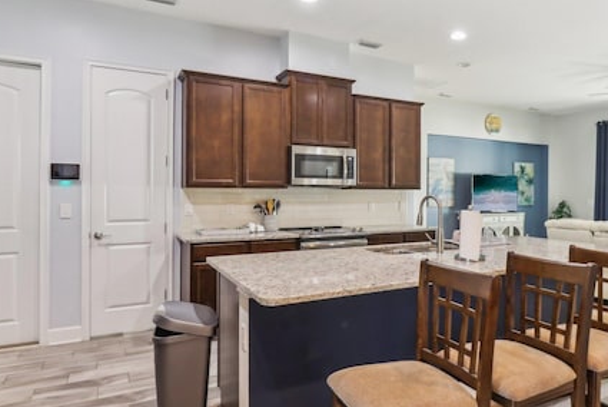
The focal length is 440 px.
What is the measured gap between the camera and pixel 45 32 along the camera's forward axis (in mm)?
3877

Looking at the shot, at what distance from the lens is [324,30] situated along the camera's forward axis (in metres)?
4.35

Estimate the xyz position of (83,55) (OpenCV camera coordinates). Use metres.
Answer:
(-1.87, -1.28, 3.99)

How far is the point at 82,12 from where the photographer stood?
397 cm

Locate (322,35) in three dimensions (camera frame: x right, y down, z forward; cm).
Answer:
(20, -173, 447)

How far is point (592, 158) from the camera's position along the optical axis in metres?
7.72

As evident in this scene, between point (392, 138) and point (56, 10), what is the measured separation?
3.42 meters

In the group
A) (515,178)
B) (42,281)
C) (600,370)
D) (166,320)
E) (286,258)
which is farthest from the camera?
(515,178)

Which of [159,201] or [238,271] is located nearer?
[238,271]

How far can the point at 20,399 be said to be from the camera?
3.00 m

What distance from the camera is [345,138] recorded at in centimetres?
477

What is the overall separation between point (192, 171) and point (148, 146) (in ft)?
1.54

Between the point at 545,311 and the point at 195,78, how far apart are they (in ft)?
11.4

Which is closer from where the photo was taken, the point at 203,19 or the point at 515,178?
the point at 203,19

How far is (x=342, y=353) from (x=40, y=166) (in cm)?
306

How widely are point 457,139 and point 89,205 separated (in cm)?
567

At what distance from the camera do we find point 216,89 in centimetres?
421

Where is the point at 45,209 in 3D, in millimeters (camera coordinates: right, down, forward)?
(-2109, 45, 3919)

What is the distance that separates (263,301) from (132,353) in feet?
8.22

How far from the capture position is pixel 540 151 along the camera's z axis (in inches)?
326

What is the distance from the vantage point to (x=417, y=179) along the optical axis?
526 centimetres

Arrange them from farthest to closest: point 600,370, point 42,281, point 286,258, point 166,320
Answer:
point 42,281, point 286,258, point 166,320, point 600,370

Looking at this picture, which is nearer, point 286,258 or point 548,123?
point 286,258
